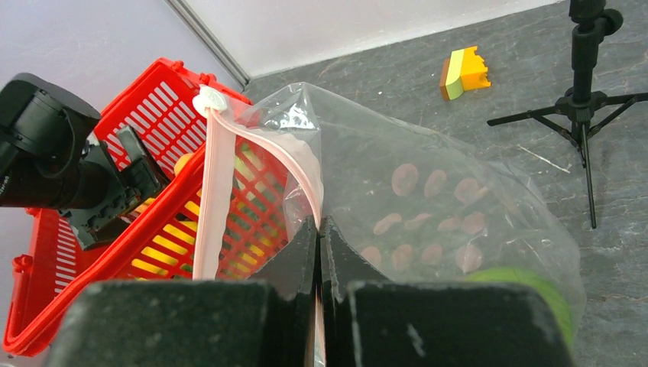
(1) Point (86, 206) closer than 890 mm to the lens? (yes/no)
Solution: Yes
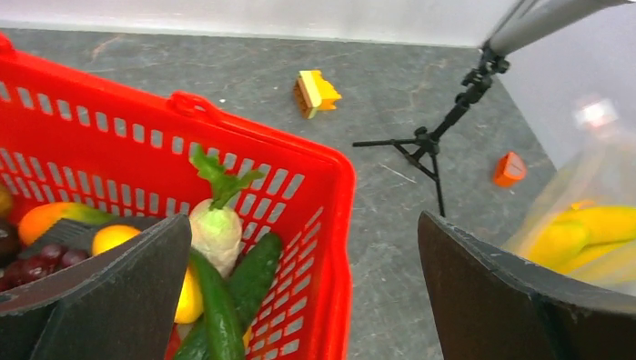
(2) Point (552, 74) closer than 400 mm to the lens? (yes/no)
Solution: No
